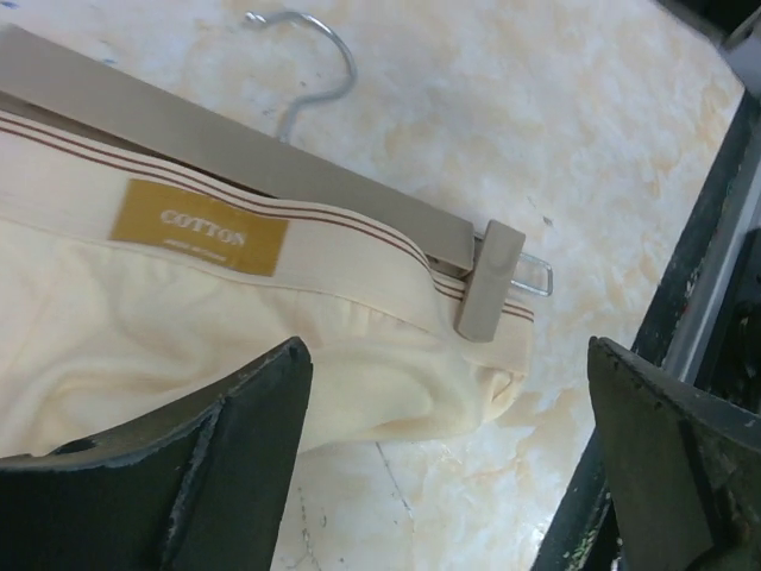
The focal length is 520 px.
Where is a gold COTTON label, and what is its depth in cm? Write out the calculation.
Pixel: (171, 219)
Edges: (122, 208), (281, 247)
Size in the image = sqrt((281 - 122)^2 + (247 - 208)^2) = 164 px
Real size: about 5.3 cm
Depth = focal length * real size / size in the image = 520 * 5.3 / 164 = 16.8 cm
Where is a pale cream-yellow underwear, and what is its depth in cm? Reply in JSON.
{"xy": [130, 274], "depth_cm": 17.1}
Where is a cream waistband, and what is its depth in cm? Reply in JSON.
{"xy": [21, 171], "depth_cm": 17.1}
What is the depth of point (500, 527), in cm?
22.7
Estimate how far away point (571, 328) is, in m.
0.278
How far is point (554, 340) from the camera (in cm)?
27.1
